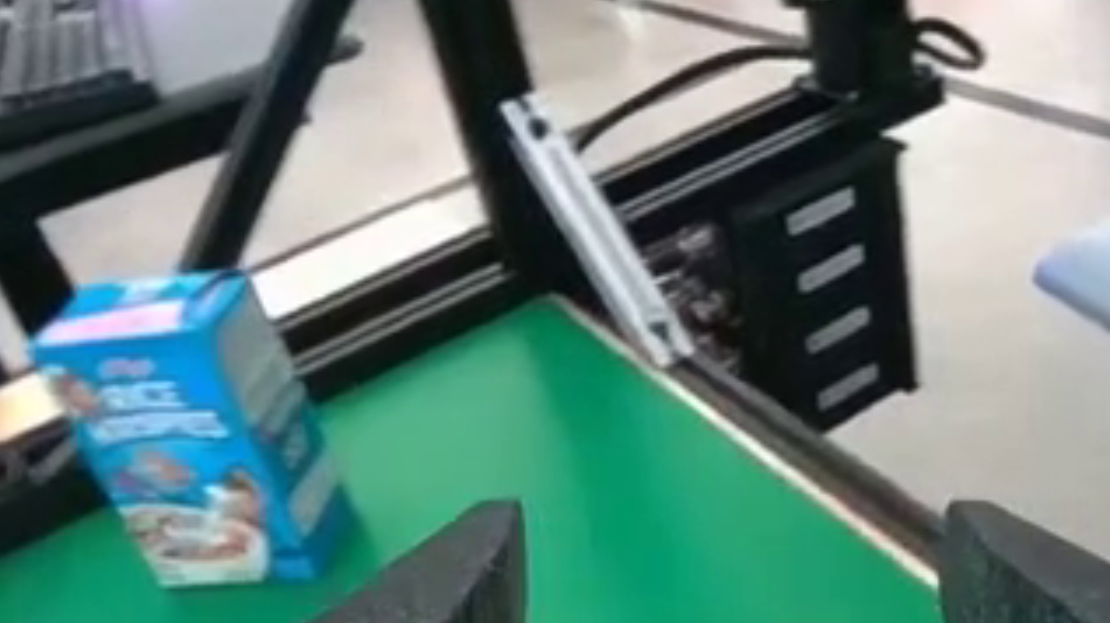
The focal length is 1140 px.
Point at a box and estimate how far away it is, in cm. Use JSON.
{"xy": [159, 355], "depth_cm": 39.5}
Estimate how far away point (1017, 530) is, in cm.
9.7
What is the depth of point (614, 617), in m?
0.400
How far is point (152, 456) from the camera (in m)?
0.422
